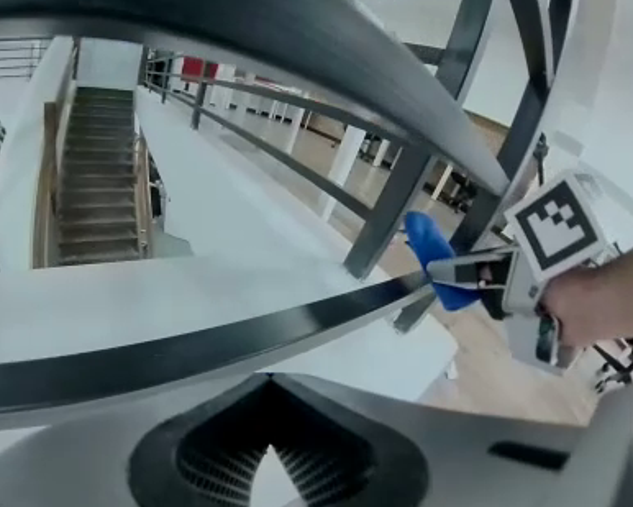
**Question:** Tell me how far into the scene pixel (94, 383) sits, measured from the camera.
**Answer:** approximately 0.13 m

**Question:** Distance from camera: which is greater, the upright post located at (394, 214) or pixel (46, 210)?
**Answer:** pixel (46, 210)

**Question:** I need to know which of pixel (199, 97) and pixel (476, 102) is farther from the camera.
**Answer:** pixel (476, 102)

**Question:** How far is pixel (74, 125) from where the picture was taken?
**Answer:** approximately 2.67 m

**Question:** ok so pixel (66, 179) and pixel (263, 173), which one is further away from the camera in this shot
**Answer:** pixel (66, 179)

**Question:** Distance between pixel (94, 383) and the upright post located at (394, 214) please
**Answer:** approximately 0.53 m

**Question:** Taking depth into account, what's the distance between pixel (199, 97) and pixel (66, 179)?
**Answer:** approximately 3.26 m

